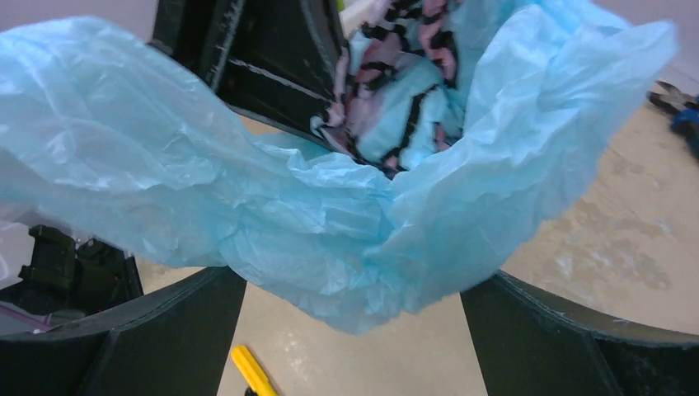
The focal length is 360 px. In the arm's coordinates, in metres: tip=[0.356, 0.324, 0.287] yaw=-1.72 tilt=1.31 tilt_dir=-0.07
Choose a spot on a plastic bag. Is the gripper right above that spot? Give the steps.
Plastic bag: pixel (134, 161)
Where the gripper would land: (351, 266)
Offset right in the picture ≈ -0.033 m
Offset up in the picture ≈ 0.004 m
Picture right, in the arm's axes = (cos(yaw), sin(yaw)) = (cos(-1.72), sin(-1.72)) = (-0.149, -0.989)
Picture up, in the arm's axes = (-sin(yaw), cos(yaw)) = (0.989, -0.149)
Move = offset right × picture right + offset up × picture up = -0.033 × (-0.149, -0.989) + 0.004 × (0.989, -0.149) = (0.009, 0.032) m
New position = tip + move = (0.356, 0.324) + (0.009, 0.032) = (0.365, 0.356) m
Length of the move = √(0.009² + 0.032²) = 0.033 m
Lined up (within 0.02 m)? 0.033 ≥ 0.02, so no
